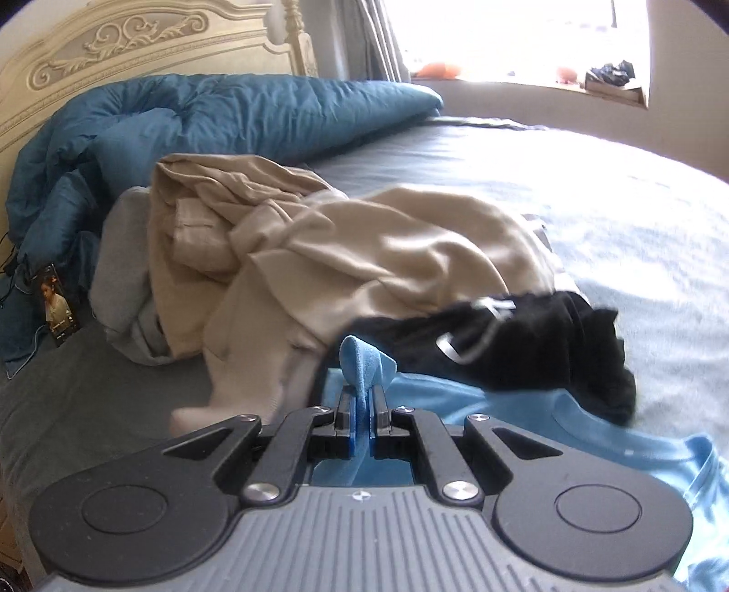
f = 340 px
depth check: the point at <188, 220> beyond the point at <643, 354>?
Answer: Yes.
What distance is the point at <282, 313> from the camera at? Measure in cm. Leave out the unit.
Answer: 33.5
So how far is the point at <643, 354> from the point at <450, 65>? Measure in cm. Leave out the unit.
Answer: 196.3
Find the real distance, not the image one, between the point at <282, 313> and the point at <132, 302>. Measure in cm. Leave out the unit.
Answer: 21.4
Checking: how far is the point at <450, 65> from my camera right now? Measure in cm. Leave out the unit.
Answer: 153.8
